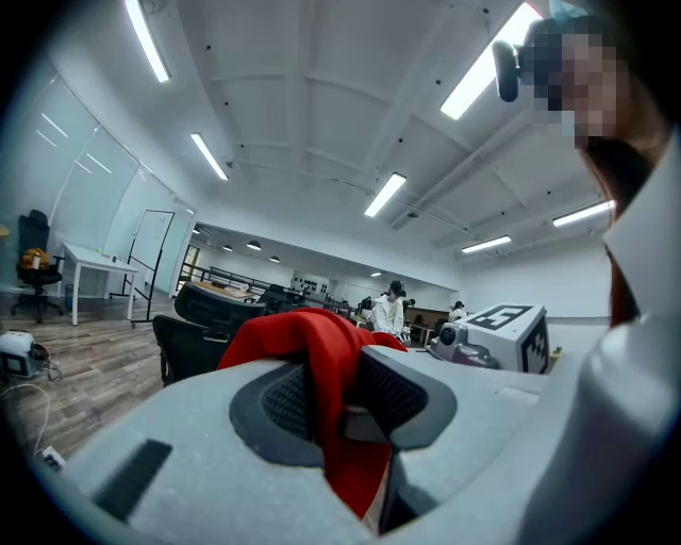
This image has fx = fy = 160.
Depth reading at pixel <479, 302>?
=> The camera is separated from pixel <479, 302> by 4.14 m.
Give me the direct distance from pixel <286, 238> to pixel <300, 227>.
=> In the real scene, pixel <286, 238> and pixel <300, 227> are separated by 0.49 m, point to point.
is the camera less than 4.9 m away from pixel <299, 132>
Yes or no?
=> yes
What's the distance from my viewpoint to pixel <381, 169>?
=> The scene depth at pixel <381, 169> is 2.96 m.
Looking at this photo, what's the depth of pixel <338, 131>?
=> The camera sees pixel <338, 131> at a depth of 2.36 m.
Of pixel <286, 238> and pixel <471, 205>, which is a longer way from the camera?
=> Between pixel <286, 238> and pixel <471, 205>, the more distant from the lens is pixel <286, 238>.
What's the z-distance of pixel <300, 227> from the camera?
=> Seen from the camera, pixel <300, 227> lies at a depth of 4.16 m.
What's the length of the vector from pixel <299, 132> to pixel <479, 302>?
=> From pixel <299, 132> to pixel <479, 302> it is 6.57 m.
